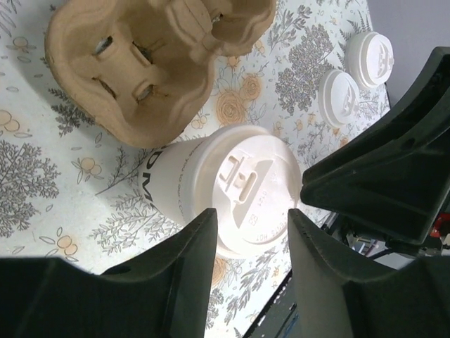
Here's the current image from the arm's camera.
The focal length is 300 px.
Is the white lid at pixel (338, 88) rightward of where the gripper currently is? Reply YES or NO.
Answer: YES.
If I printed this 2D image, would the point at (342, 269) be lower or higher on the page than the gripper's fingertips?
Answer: Lower.
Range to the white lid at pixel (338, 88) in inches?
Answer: ~17.7 inches.
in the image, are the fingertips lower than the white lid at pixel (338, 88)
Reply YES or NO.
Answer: YES.
